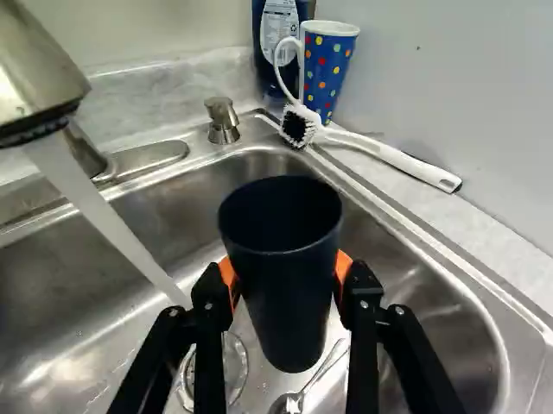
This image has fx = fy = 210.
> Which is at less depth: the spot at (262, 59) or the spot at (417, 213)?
The spot at (417, 213).
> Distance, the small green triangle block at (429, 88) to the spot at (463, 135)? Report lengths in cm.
Not in frame.
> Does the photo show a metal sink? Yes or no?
Yes.
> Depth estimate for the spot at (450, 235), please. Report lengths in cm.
26 centimetres.
